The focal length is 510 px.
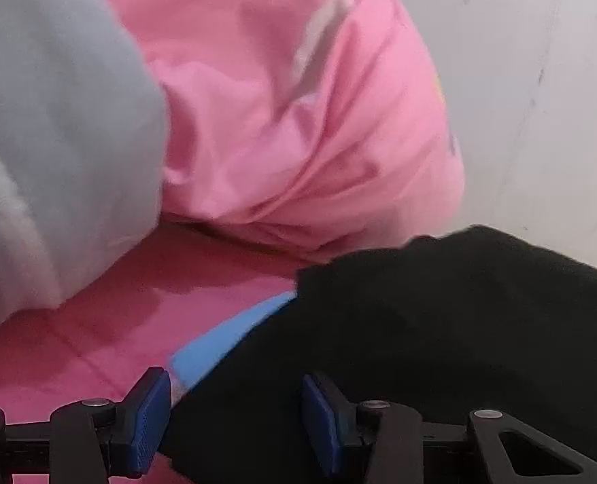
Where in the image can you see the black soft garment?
[505, 359]

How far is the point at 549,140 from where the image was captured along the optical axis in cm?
91.5

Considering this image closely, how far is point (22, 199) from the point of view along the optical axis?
6.01 inches

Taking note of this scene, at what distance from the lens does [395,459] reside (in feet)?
0.269

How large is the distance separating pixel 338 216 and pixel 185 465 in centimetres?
18.7

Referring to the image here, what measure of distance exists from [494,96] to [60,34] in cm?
97.4

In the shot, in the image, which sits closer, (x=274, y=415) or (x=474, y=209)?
(x=274, y=415)

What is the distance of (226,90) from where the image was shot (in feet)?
0.805

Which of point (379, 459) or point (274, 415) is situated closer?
point (379, 459)

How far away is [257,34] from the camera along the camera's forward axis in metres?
0.249

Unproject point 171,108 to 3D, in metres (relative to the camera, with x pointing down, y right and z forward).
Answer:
(-0.060, -0.055, 0.217)

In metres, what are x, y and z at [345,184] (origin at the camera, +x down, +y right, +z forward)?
(-0.033, 0.027, 0.291)

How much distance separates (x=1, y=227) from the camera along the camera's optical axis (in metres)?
0.149

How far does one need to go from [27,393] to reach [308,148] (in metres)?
0.189

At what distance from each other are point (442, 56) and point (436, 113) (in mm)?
770

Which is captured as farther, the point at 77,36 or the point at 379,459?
the point at 77,36

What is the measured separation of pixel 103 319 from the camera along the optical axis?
8.72 inches

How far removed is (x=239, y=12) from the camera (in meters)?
0.238
